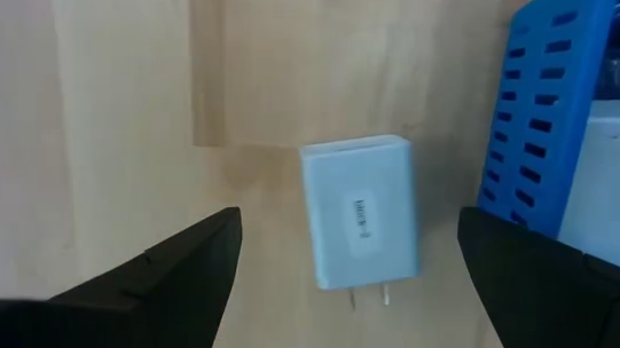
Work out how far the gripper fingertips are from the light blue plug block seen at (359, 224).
13 mm
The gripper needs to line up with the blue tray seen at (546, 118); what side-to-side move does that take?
48 mm right
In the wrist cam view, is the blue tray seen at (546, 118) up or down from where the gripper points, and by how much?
32 mm up
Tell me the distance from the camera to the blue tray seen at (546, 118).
95 mm
